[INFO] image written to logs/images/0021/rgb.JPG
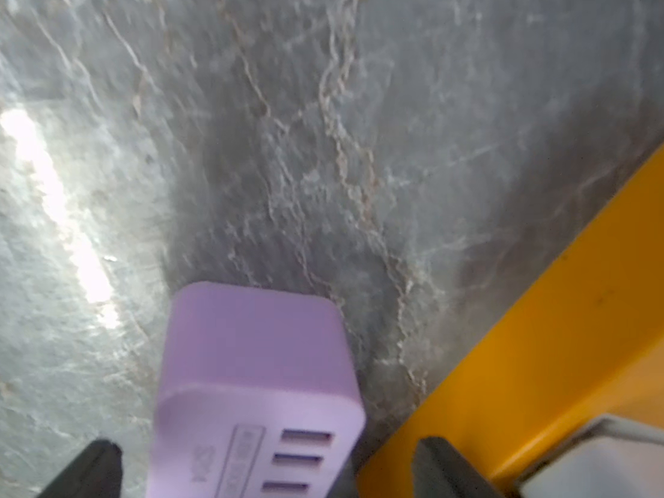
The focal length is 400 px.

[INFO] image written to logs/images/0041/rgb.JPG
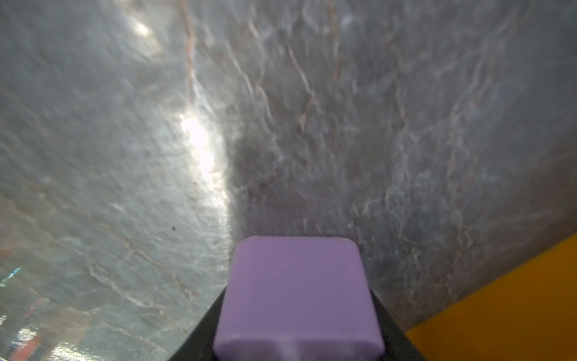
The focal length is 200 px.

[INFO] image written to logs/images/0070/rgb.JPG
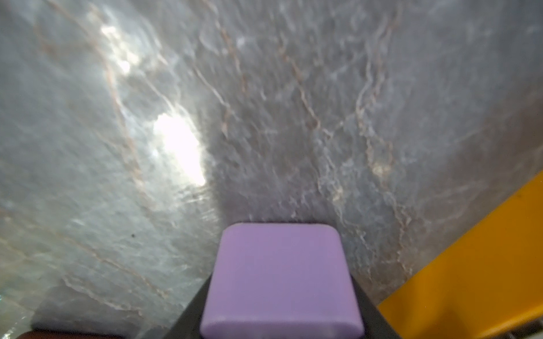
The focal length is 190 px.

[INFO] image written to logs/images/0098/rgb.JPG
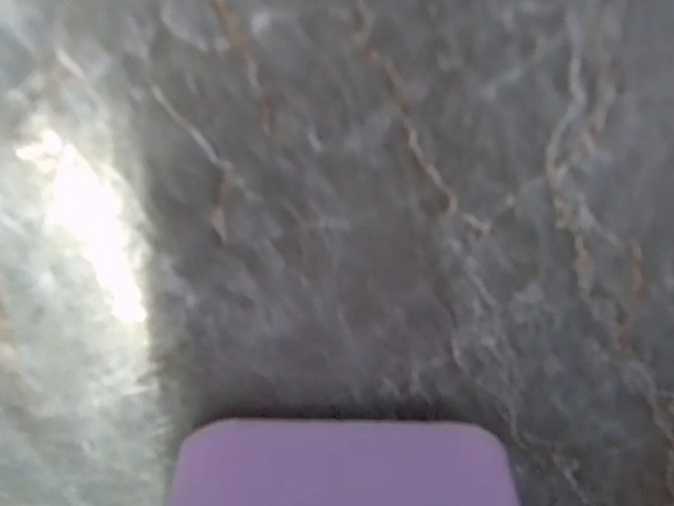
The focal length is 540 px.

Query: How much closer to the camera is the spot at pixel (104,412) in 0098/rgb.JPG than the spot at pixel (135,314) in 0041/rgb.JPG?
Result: 3.5 cm.
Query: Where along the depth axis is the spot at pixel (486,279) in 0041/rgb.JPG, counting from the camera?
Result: Roughly 9.6 cm.
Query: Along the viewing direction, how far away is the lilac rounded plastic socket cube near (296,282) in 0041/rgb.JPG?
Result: Roughly 6.7 cm.
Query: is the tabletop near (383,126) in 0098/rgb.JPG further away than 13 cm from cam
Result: Nope.
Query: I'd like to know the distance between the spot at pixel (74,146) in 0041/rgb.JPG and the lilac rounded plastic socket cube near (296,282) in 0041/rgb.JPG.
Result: Roughly 7.5 cm.
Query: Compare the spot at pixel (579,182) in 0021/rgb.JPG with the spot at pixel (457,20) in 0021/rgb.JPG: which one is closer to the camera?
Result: The spot at pixel (457,20) in 0021/rgb.JPG.
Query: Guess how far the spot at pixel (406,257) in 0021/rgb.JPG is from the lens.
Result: Roughly 11.5 cm.
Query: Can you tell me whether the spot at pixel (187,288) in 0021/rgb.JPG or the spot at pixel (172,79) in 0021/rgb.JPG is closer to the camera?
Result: The spot at pixel (172,79) in 0021/rgb.JPG.
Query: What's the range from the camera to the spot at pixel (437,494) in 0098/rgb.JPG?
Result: Roughly 7.2 cm.
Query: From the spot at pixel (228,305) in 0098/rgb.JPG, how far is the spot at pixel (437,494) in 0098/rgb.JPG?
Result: Roughly 3.7 cm.
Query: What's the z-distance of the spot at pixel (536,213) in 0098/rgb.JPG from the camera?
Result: Roughly 6.6 cm.
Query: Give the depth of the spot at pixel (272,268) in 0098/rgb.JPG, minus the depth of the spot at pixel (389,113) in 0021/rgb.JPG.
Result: -2.4 cm.
